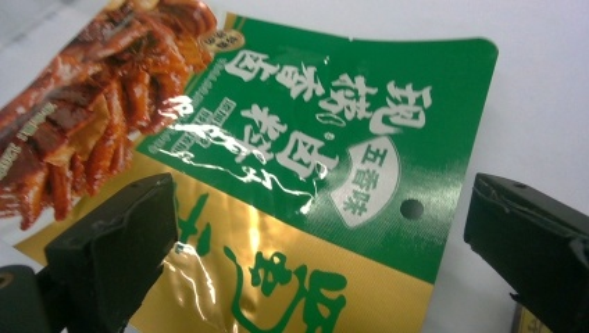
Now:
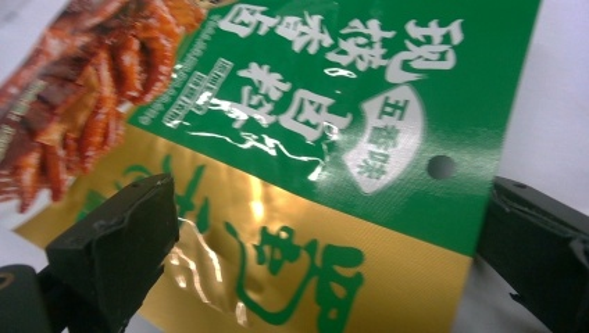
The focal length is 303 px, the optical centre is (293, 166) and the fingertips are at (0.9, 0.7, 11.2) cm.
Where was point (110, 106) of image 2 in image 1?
[119, 133]
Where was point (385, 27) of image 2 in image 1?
[369, 83]
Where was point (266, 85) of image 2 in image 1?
[265, 125]
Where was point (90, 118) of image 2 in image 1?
[100, 143]
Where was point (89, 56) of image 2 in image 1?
[101, 85]
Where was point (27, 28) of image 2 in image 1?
[35, 51]
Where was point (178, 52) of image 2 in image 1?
[186, 89]
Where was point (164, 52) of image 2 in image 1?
[173, 87]
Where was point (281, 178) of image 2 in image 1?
[276, 209]
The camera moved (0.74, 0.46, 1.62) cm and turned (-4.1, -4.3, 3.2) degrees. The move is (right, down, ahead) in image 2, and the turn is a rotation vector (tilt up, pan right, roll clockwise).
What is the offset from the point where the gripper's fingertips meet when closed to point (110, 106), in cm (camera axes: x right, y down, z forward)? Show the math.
In image 1: (119, 133)
Lens distortion: small
With the camera's turn undone = (119, 133) rotated by (4.1, 4.3, -3.2) degrees = (145, 121)
Parallax in x = 145 - 110 = 35 px
Pixels from centre = 145 - 293 = -148 px
Depth = (focal length · move right - pixels from centre · move ahead) / parallax = (303 · 0.74 - (-148) · 1.62) / 35 = (224.22 - (-239.76)) / 35 = 463.98 / 35 = 13.3 cm
Right of the camera = (x - centre x) · depth / focal length = (110 - 293) · 13.3 / 303 = -8.0 cm
Down from the camera = (y - centre y) · depth / focal length = (106 - 166) · 13.3 / 303 = -2.6 cm
Offset = (right, down, depth) - fingertips = (-8.0, -2.6, 13.3) - (0.9, 0.7, 11.2) = (-8.9, -3.3, 2.1) cm
Would the fingertips close on that exact spot? no
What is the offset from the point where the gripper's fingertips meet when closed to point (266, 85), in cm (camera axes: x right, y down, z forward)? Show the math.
In image 1: (265, 125)
Lens distortion: small
With the camera's turn undone = (265, 125) rotated by (4.1, 4.3, -3.2) degrees = (285, 104)
Parallax in x = 285 - 266 = 19 px
Pixels from centre = 285 - 293 = -8 px
Depth = (focal length · move right - pixels from centre · move ahead) / parallax = (303 · 0.74 - (-8) · 1.62) / 19 = (224.22 - (-12.96)) / 19 = 237.18 / 19 = 12.5 cm
Right of the camera = (x - centre x) · depth / focal length = (266 - 293) · 12.5 / 303 = -1.1 cm
Down from the camera = (y - centre y) · depth / focal length = (85 - 166) · 12.5 / 303 = -3.3 cm
Offset = (right, down, depth) - fingertips = (-1.1, -3.3, 12.5) - (0.9, 0.7, 11.2) = (-2.0, -4.0, 1.3) cm
Would the fingertips close on that exact spot? no
